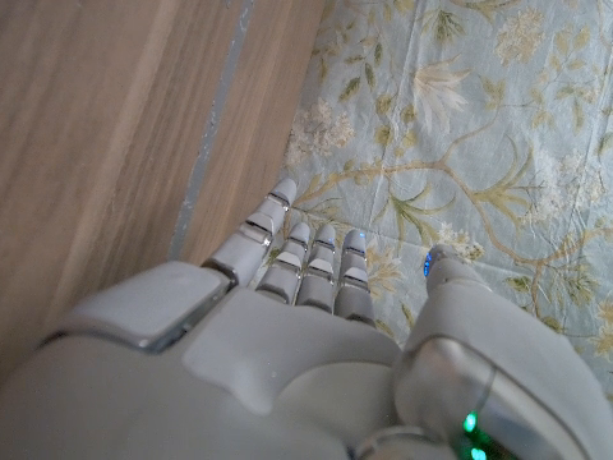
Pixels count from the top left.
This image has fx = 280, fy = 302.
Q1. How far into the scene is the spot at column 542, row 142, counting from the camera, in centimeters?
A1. Around 43.4cm.

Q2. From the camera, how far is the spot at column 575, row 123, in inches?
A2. Around 16.9in.

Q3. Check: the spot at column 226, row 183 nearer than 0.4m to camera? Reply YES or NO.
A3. YES.

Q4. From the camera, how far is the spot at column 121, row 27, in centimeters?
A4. Around 13.9cm.

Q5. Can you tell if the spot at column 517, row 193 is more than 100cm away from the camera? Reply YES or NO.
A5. NO.

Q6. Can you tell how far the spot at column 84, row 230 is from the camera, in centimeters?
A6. Around 14.6cm.

